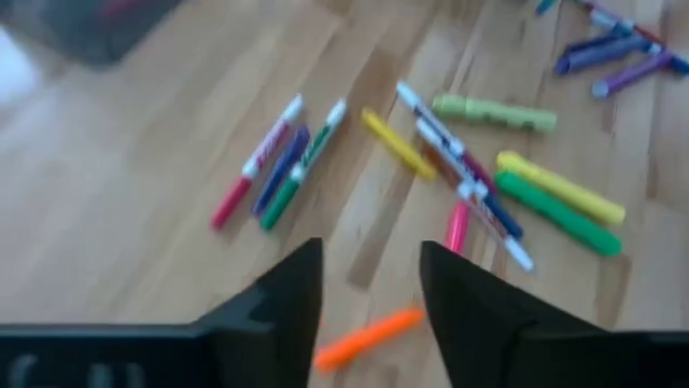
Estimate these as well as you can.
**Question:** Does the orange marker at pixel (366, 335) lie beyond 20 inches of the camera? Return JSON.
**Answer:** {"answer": false}

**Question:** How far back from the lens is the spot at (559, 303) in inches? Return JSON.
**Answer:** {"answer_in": 11.4}

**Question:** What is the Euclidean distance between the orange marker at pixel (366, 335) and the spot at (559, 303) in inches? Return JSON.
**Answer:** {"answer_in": 6.6}

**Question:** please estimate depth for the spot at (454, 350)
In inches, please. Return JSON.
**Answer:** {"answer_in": 3.2}

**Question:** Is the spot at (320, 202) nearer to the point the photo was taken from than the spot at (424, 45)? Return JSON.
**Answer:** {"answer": true}

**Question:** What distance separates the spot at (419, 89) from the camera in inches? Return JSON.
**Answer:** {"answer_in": 13.6}

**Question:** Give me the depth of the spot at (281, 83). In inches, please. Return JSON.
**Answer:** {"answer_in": 12.8}

